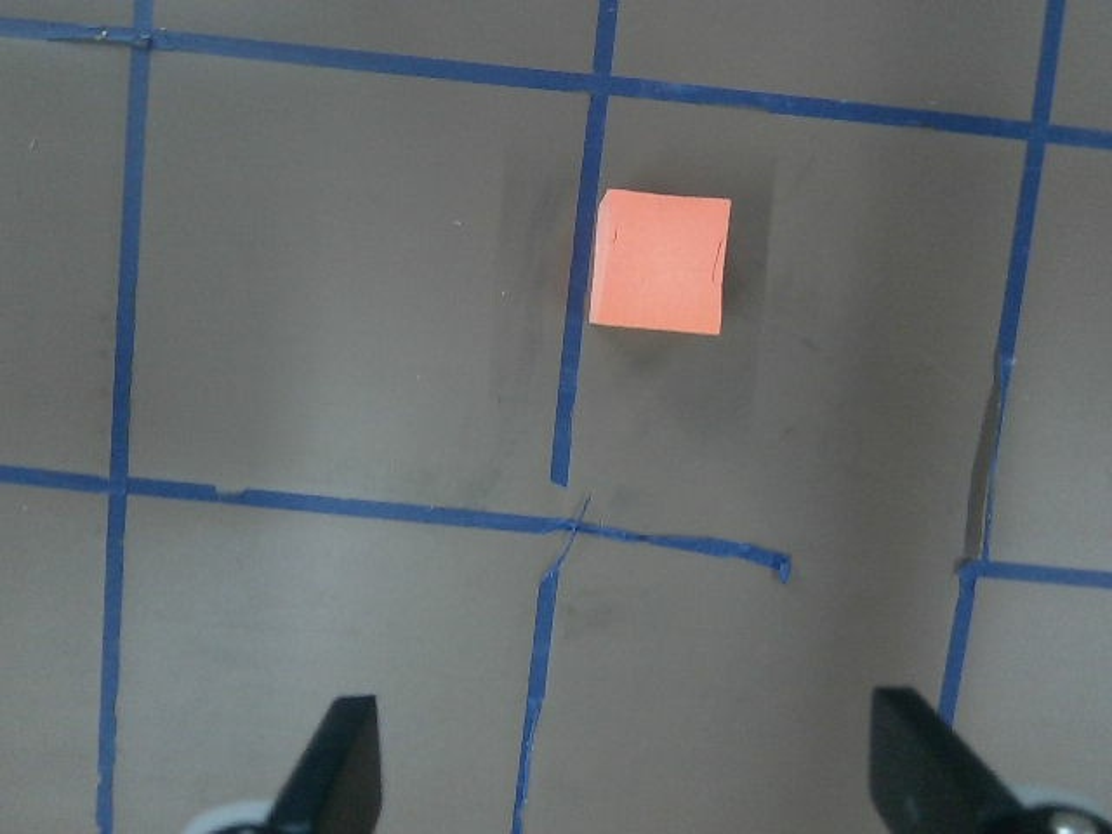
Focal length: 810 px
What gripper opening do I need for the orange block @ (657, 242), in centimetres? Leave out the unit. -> 6.1
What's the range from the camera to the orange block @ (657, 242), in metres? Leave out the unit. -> 0.379
